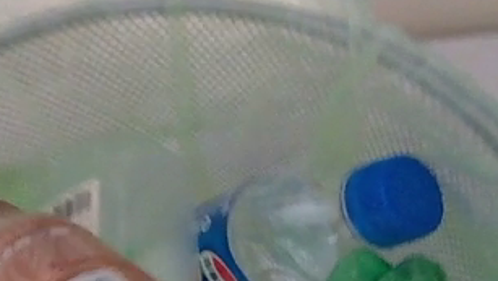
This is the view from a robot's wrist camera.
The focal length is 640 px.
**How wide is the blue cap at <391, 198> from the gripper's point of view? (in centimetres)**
3.1 centimetres, roughly.

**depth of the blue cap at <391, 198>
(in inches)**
Estimated at 8.2 inches.

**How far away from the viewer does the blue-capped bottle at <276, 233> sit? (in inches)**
I'd say 9.7 inches.

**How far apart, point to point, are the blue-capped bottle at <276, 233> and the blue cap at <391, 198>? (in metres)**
I get 0.051 metres.

